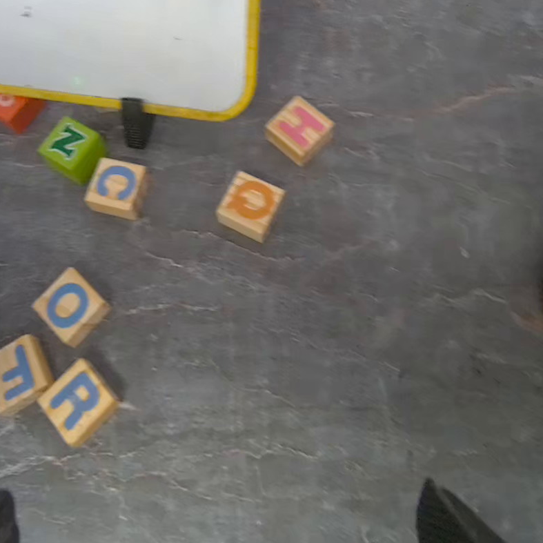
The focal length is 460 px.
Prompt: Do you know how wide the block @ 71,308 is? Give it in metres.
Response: 0.034

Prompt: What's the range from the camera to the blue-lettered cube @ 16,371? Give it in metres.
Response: 0.248

